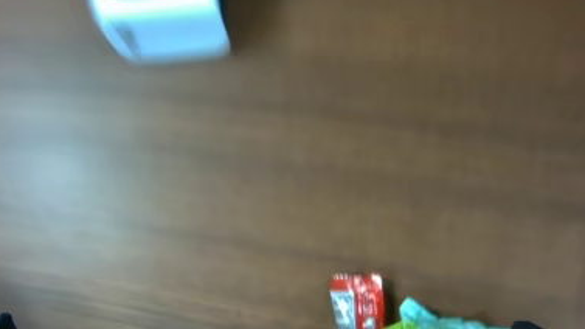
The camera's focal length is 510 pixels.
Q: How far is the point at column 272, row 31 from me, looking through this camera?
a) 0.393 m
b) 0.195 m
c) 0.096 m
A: a)
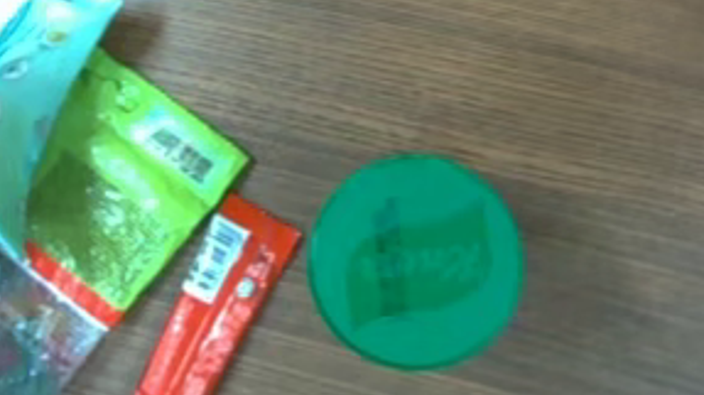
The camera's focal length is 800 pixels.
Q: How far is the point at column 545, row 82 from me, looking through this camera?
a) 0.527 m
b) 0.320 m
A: b)
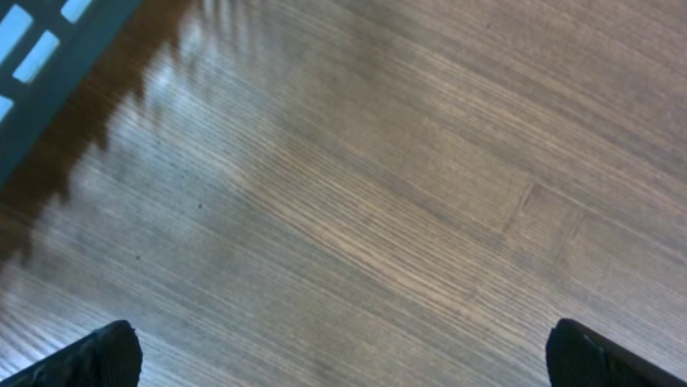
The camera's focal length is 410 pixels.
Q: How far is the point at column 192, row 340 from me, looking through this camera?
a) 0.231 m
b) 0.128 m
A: a)
